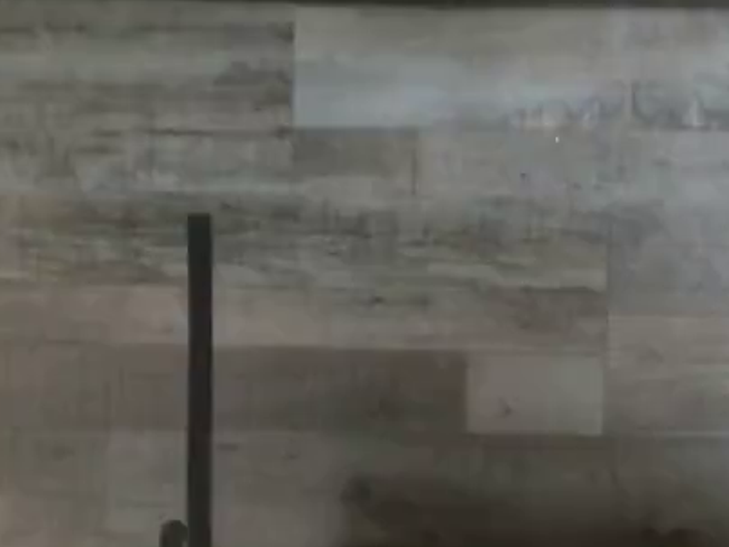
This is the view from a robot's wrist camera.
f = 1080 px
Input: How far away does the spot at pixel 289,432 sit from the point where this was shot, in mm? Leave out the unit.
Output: 846
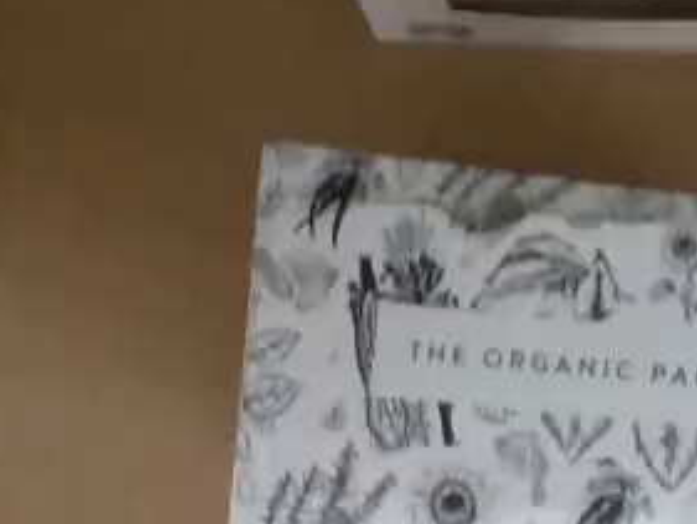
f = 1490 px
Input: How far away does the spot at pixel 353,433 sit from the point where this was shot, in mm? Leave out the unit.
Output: 230
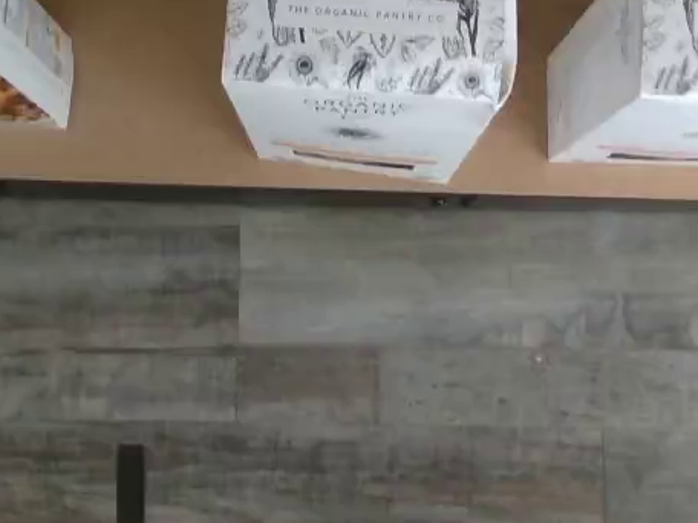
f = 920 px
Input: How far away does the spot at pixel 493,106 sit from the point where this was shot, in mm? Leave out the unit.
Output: 393
